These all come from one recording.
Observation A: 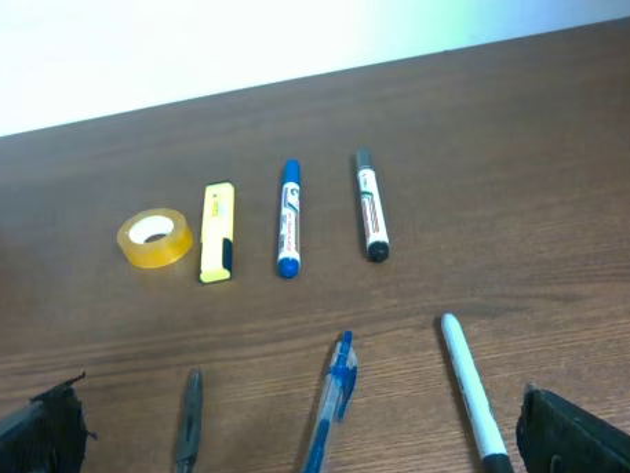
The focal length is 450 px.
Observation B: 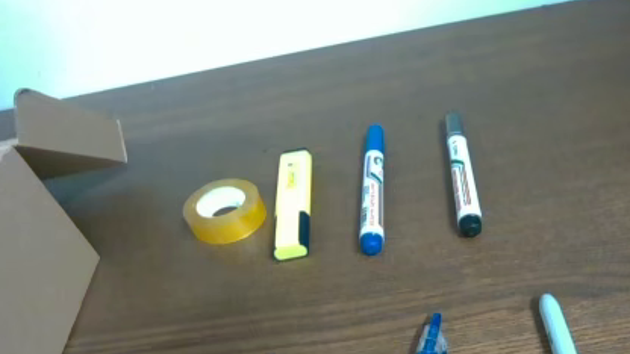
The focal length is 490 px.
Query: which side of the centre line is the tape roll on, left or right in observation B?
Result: Left.
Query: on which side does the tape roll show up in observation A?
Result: Left.
